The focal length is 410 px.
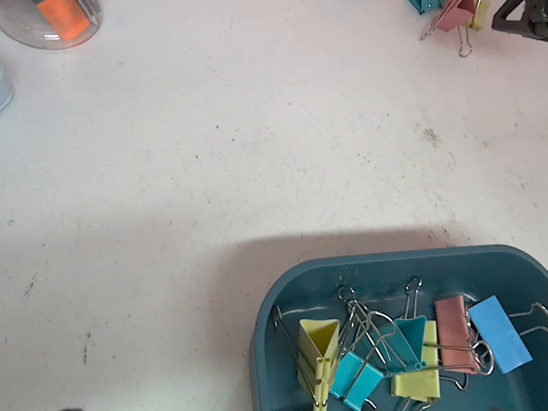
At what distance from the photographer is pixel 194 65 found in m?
0.378

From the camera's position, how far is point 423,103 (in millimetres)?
449

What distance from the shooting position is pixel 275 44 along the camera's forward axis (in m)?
0.419

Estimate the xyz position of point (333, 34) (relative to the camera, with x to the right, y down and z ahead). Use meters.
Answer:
(0.066, -0.175, 0.451)

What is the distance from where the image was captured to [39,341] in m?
0.257

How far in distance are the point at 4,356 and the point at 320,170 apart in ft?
0.862

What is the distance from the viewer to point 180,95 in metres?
0.361

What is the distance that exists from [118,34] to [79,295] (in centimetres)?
21.8

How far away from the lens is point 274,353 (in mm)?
292

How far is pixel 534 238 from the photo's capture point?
0.415m

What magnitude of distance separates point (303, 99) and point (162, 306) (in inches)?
8.78

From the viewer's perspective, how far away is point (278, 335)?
297 mm

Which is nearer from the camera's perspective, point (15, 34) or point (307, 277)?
point (307, 277)

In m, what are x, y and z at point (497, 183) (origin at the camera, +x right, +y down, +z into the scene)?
(0.234, -0.022, 0.431)

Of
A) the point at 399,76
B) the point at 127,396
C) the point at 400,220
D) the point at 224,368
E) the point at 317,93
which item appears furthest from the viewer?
the point at 399,76

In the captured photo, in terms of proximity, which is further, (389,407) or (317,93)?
(317,93)

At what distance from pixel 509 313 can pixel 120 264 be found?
31.1 centimetres

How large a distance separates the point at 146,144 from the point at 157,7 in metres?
0.145

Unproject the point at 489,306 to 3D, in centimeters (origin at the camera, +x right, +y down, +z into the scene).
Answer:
(17.0, 7.5, 32.5)

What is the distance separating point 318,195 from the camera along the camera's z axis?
1.185 feet

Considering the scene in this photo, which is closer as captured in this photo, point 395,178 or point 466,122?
point 395,178

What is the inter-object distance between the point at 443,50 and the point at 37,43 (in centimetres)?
43.0

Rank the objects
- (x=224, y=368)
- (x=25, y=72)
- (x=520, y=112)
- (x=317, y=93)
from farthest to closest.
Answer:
(x=520, y=112)
(x=317, y=93)
(x=25, y=72)
(x=224, y=368)
